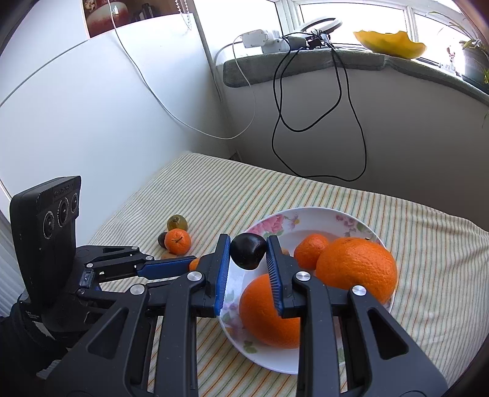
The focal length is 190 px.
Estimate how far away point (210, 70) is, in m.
0.479
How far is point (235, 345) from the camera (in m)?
0.121
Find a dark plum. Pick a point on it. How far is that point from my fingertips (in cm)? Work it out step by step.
Where the fingertips would meet: pixel (247, 244), depth ≈ 12.9 cm
Dark plum: pixel (247, 250), depth ≈ 10.9 cm
Ahead = object depth - fingertip depth = 10.9 - 12.9 = -2.0 cm
Right of the fingertips ≈ 0.0 cm
Down from the fingertips ≈ -0.2 cm
Straight-line distance = √(ahead² + right² + down²) = √((-2.0)² + 0.0² + (-0.2)²) = 2.0 cm
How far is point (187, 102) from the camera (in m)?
0.456
